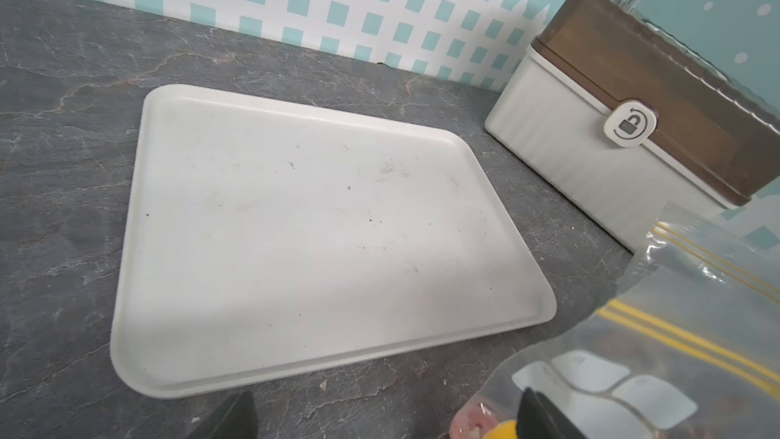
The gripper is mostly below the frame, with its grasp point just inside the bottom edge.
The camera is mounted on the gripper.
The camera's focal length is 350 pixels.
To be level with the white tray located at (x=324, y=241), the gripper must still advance 0.200 metres.
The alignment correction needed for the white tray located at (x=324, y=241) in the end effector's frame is 0.051 metres to the left and 0.068 metres down.
